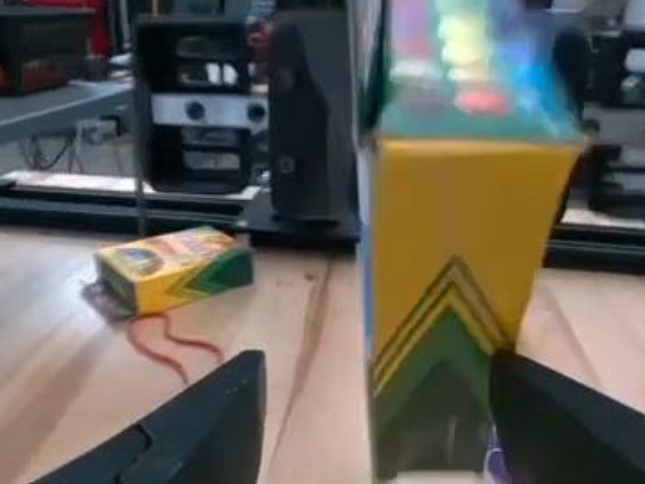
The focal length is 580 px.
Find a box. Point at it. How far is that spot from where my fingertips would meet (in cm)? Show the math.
Where the fingertips would meet: pixel (383, 381), depth ≈ 11.0 cm
Box: pixel (171, 268), depth ≈ 41.7 cm
Forward = object depth - fingertip depth = 41.7 - 11.0 = 30.7 cm
Right of the fingertips ≈ -12.3 cm
Down from the fingertips ≈ -2.7 cm
Straight-line distance = √(forward² + right² + down²) = √(30.7² + (-12.3)² + (-2.7)²) = 33.2 cm
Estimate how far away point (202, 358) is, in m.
0.36
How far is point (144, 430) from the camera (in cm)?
7.4
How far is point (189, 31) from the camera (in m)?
0.18
